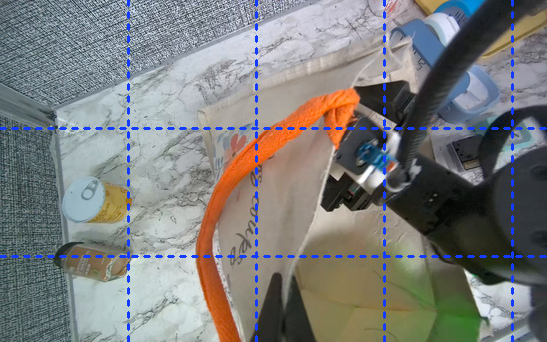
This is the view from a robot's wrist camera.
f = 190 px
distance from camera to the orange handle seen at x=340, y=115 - 4 in
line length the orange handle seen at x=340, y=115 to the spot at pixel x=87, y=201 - 17 in
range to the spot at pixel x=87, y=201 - 13 in
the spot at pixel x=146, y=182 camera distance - 15 in
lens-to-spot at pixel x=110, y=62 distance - 17 in
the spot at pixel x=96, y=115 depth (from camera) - 17 in
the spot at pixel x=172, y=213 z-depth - 15 in
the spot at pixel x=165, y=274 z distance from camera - 14 in
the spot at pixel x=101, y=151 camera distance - 16 in
